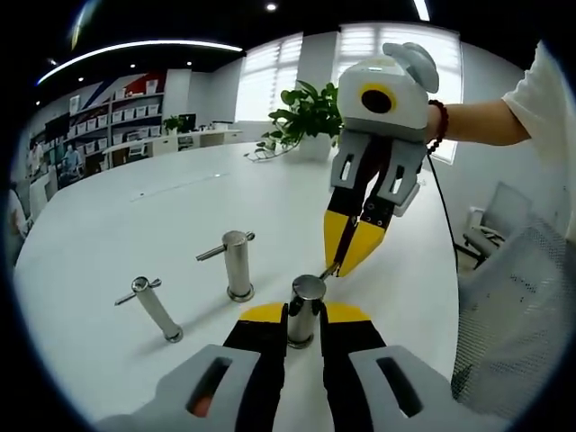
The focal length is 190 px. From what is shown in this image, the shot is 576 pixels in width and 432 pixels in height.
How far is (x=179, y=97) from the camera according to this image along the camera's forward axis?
3555 millimetres

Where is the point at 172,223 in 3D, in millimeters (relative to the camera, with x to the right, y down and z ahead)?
(-202, 7, 250)

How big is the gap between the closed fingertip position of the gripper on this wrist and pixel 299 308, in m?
0.015

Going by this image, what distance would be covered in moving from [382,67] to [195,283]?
245mm

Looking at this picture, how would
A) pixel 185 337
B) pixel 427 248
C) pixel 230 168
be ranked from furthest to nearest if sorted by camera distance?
pixel 230 168 > pixel 427 248 > pixel 185 337

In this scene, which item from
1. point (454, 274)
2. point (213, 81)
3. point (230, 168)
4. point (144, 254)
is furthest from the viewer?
point (213, 81)

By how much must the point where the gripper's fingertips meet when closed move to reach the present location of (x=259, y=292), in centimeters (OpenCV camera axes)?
(-4.3, 1.2, 5.7)

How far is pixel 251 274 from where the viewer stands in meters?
0.192

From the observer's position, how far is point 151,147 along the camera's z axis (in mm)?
2040

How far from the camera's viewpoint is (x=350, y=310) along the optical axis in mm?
94

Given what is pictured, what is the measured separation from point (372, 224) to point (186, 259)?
7.87 inches

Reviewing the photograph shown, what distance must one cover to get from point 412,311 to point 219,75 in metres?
5.946

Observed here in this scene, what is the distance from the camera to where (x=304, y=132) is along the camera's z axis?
70.7 centimetres

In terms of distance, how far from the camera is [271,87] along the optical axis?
302.7 cm

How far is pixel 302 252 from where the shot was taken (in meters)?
0.237

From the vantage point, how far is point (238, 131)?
3.064m

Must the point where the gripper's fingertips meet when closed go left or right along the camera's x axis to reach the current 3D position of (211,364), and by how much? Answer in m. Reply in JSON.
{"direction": "left", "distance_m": 0.035}

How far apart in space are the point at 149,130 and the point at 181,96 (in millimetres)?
1273

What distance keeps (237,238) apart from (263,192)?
27.5cm

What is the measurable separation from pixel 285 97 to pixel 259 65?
11.981 ft

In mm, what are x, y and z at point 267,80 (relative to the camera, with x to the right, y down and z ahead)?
(-659, -2757, 3017)

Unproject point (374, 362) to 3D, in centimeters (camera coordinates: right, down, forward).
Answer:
(2.5, 4.9, 4.8)

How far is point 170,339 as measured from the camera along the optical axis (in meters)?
0.103

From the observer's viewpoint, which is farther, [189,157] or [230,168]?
[189,157]

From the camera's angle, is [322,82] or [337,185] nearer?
[337,185]

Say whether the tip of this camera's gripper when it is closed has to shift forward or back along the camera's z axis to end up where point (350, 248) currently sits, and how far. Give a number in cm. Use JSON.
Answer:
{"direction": "forward", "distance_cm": 2.1}

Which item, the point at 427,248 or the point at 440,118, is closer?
the point at 440,118
